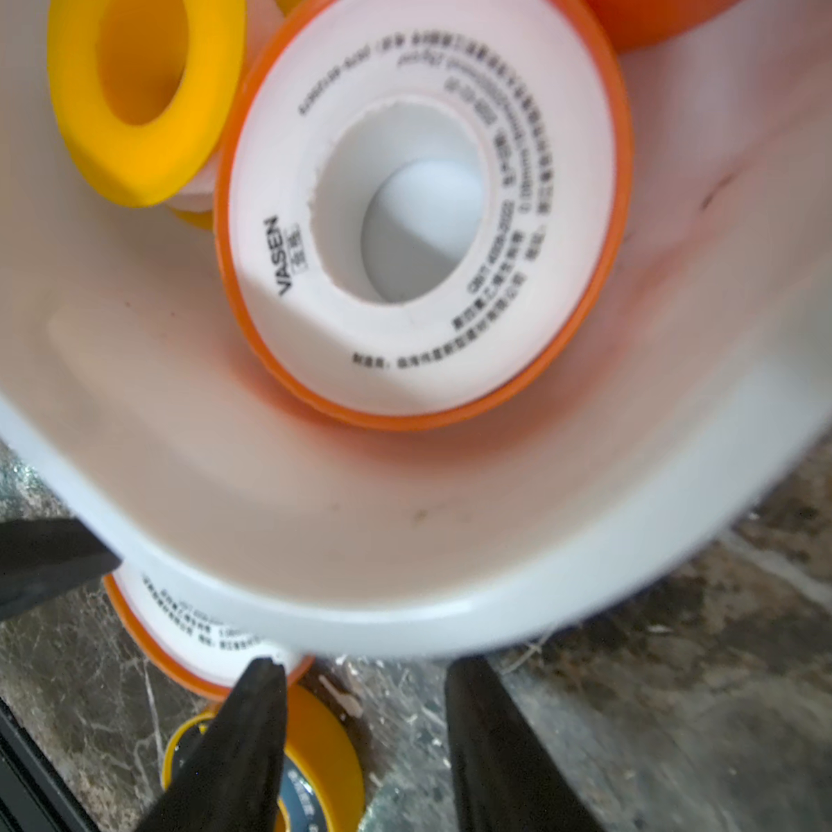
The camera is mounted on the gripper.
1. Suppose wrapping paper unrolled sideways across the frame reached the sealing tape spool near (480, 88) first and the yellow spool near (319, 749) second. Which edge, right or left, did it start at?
right
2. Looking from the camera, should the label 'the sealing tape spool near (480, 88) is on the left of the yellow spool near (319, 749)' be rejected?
yes
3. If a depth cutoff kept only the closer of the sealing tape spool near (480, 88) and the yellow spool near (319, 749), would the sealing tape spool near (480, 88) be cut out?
no
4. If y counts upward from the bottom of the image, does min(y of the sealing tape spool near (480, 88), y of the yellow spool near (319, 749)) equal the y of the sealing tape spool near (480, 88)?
no
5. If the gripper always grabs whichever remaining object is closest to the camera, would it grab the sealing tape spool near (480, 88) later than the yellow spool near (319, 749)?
no
